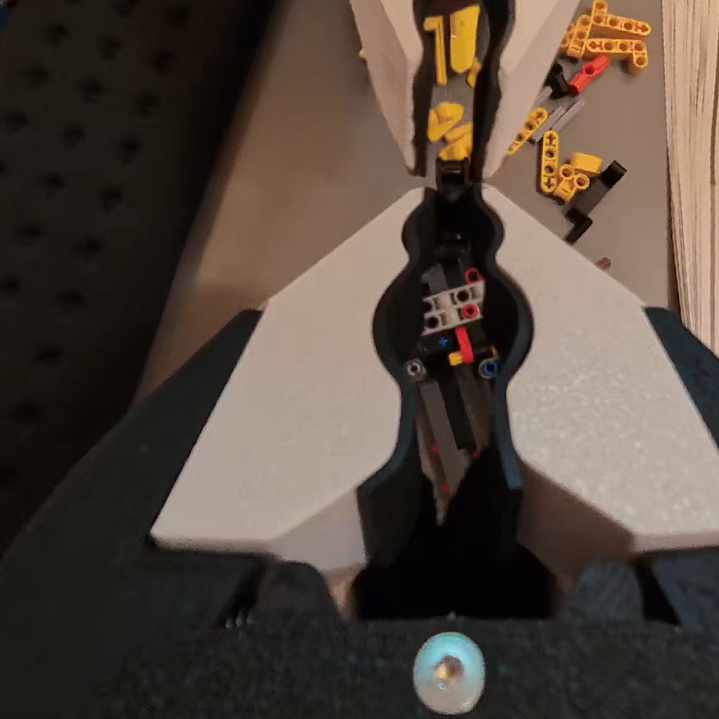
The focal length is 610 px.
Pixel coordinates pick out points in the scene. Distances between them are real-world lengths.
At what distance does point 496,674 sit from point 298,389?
1.71 inches

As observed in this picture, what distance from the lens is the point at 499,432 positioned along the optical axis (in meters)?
0.077

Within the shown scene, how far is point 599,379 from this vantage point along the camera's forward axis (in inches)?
3.15

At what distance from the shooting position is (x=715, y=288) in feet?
0.828

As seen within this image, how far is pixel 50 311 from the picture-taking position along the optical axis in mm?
254

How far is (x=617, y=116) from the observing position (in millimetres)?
270

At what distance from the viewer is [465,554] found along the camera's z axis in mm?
258

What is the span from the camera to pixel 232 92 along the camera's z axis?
0.269 m

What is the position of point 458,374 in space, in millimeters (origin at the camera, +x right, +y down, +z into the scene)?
(45, 4, 257)

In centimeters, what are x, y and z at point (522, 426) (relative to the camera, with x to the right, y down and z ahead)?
(2.1, 0.8, 7.6)

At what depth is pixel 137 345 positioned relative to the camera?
0.262m

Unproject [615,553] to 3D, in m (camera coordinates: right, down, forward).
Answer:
(0.028, 0.020, 0.064)

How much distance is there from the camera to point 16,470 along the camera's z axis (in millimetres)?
251
